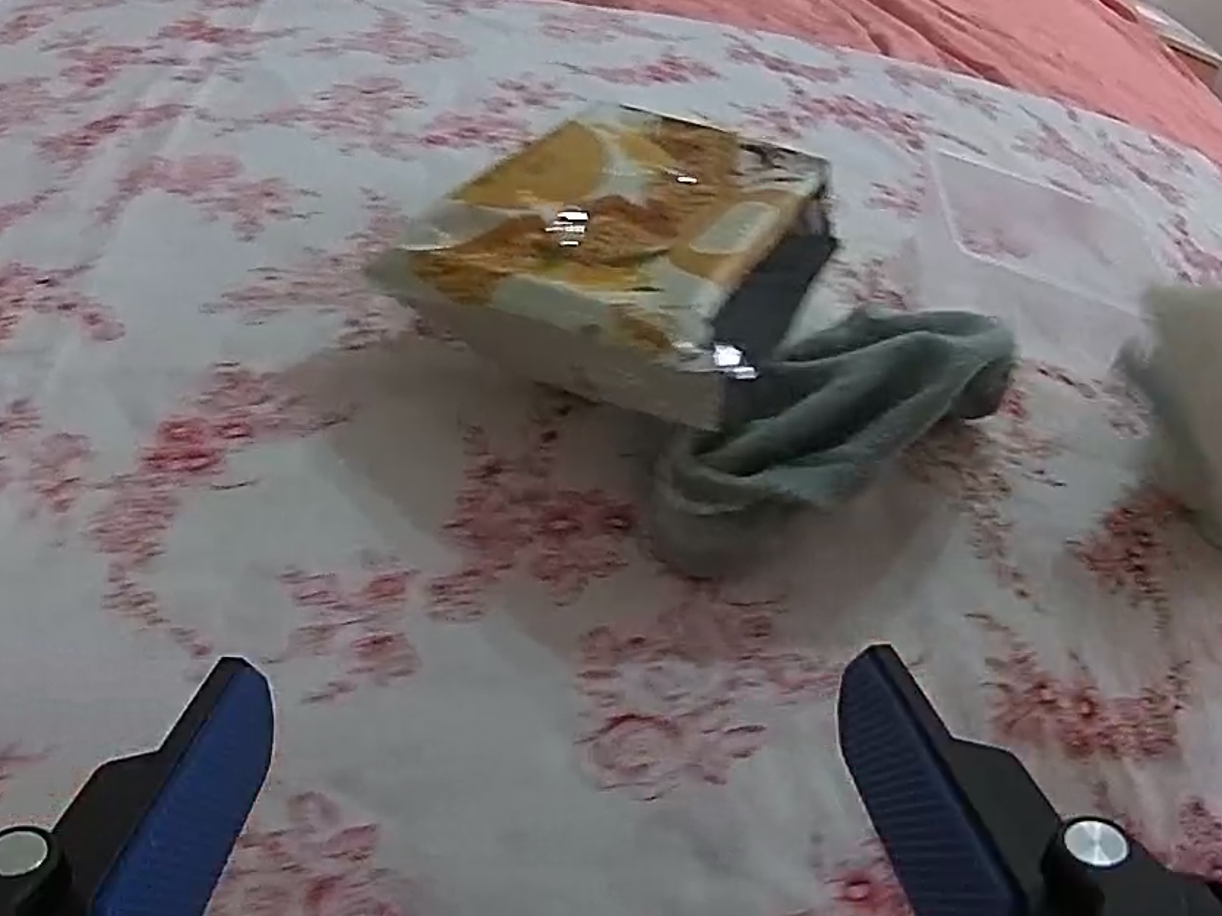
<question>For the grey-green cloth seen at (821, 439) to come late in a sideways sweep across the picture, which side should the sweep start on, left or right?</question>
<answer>Left</answer>
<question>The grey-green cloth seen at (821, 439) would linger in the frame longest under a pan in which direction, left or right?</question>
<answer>Right</answer>
